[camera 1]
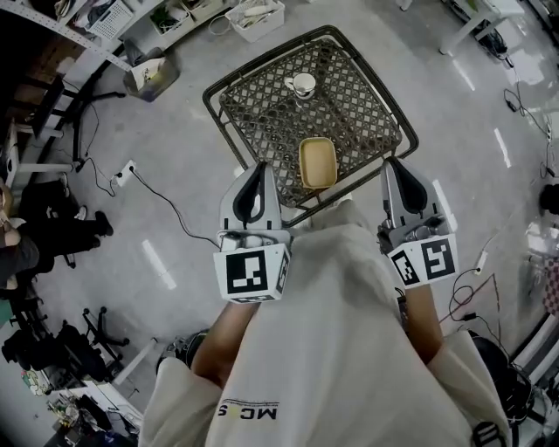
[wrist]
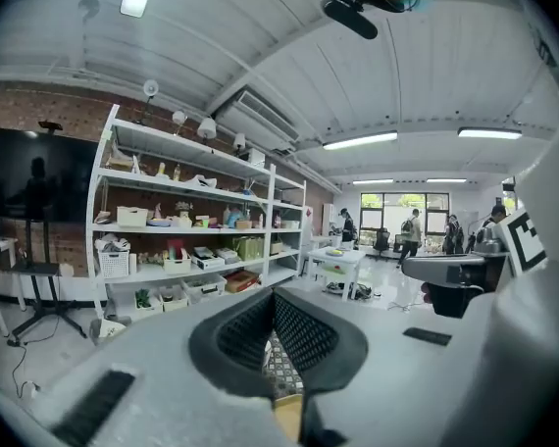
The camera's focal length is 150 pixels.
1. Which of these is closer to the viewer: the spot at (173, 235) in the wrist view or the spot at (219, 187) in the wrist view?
spot at (173, 235) in the wrist view
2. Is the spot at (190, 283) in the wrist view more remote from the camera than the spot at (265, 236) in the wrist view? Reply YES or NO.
NO
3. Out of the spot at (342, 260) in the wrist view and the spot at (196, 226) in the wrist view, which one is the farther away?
spot at (342, 260) in the wrist view
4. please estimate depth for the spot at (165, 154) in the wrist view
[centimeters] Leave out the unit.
136
